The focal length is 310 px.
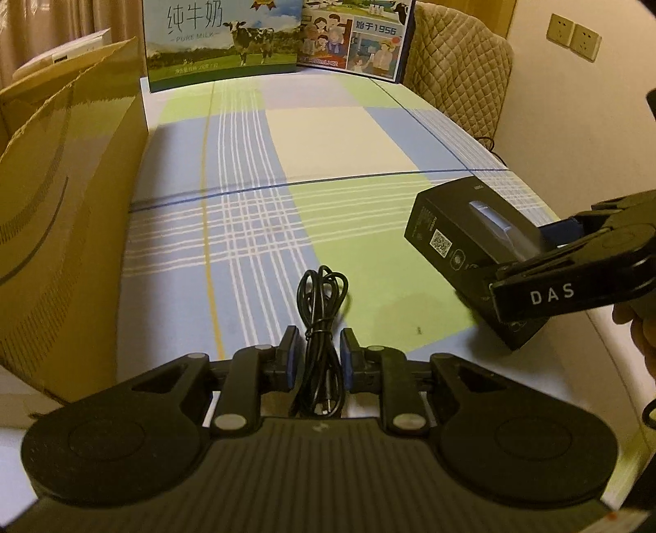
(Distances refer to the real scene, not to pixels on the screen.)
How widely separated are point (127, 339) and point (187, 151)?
0.708 feet

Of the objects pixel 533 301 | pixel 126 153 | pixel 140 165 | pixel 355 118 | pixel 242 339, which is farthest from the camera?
pixel 355 118

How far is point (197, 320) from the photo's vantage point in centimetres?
17.2

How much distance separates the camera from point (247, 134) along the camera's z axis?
32.2cm

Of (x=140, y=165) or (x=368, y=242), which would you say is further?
(x=140, y=165)

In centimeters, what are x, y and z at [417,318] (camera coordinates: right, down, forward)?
(6.3, 3.8, 18.9)

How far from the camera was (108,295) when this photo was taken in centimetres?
15.5

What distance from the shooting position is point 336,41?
478 millimetres

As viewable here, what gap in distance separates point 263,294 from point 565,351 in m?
0.234

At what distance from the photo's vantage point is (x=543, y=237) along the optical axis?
0.622 ft

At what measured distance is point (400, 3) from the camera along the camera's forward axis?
39.3 centimetres

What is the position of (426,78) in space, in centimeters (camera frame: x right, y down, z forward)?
(25.4, -43.7, 61.1)

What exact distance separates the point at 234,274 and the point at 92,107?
0.495 feet

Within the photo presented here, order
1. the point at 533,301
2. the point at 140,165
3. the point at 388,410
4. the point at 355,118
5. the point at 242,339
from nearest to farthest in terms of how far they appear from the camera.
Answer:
the point at 388,410 → the point at 533,301 → the point at 242,339 → the point at 140,165 → the point at 355,118

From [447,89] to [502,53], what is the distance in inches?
9.89

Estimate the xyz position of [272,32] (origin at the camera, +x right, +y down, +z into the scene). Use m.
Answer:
(-0.083, -0.393, 0.417)

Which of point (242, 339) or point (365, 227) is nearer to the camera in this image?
point (242, 339)

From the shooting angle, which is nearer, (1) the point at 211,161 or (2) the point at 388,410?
(2) the point at 388,410

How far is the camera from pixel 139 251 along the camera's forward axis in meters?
0.200

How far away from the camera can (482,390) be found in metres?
0.073

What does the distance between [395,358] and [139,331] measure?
151 millimetres

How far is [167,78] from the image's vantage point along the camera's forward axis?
0.403m

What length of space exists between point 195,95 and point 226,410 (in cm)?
47.8
